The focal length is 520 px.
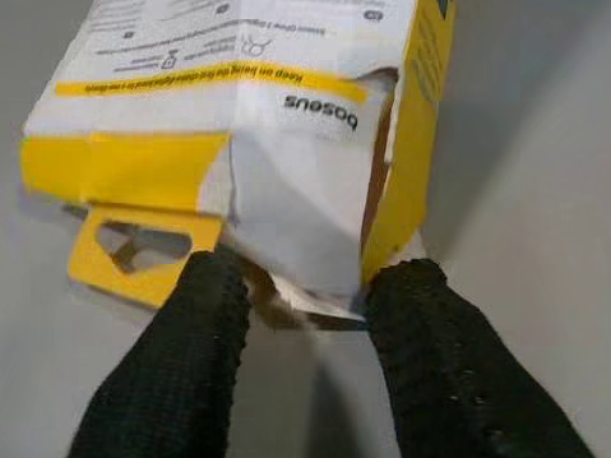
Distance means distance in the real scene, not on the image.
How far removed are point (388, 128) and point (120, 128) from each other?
0.068 meters

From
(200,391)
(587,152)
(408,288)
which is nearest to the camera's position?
(200,391)

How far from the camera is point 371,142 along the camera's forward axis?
0.333 feet

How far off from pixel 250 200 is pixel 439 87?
0.177 feet

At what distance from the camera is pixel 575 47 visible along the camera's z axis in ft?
0.521

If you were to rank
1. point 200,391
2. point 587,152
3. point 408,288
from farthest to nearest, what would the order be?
1. point 587,152
2. point 408,288
3. point 200,391

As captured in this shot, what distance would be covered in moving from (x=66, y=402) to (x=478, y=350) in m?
0.077

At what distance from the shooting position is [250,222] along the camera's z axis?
10.8 cm

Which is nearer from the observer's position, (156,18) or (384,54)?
(384,54)

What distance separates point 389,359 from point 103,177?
0.086m

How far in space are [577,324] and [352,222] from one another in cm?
4.4

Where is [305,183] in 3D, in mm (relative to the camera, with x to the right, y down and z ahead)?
(0, -9, 101)

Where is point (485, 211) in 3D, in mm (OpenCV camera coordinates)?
(40, -4, 118)

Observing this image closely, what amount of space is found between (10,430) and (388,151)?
9.2cm

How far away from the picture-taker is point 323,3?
0.112m

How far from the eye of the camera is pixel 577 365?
89 millimetres

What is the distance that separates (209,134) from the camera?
0.108 m

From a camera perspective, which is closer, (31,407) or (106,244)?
(31,407)

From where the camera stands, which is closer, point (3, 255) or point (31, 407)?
point (31, 407)

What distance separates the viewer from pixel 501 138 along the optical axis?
0.135m

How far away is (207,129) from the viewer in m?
0.109

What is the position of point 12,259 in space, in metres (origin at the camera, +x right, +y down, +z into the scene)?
(-0.077, 0.008, 0.131)

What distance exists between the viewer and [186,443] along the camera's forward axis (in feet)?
0.194
